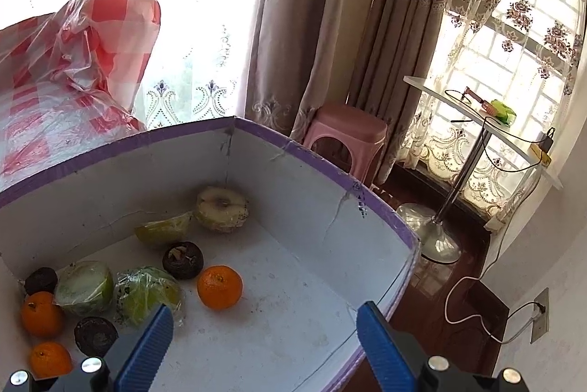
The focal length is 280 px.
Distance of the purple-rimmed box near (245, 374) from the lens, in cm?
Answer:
I'd say 21.7 centimetres.
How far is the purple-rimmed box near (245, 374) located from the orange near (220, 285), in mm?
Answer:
~81 millimetres
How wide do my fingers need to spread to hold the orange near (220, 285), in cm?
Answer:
About 4.1 centimetres, judging by the image.
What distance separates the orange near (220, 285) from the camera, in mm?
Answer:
Estimated at 242 millimetres.
